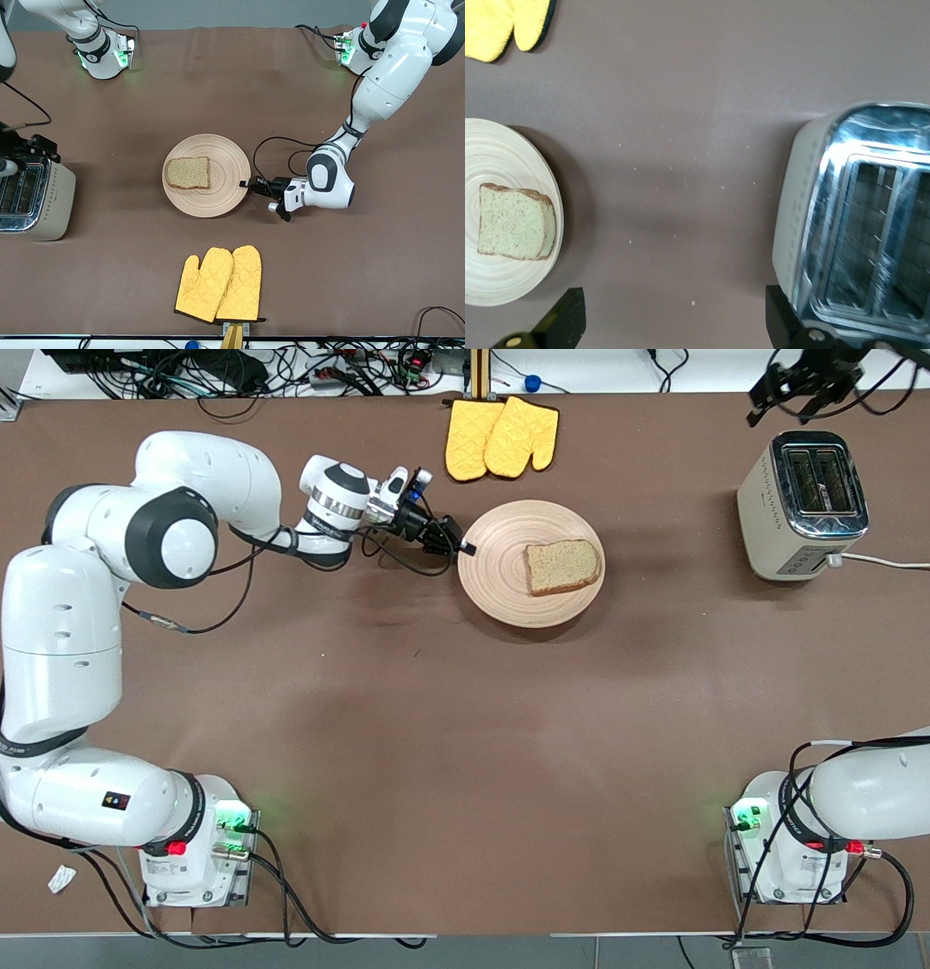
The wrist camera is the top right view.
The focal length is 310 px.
Measured from the camera, the toaster at pixel 796,226 is 31 cm away.
The real-world distance between point 633,200 and the toaster at pixel 796,226 is approximately 27 cm.
Measured from the camera, point 574,1 is 47 cm away.
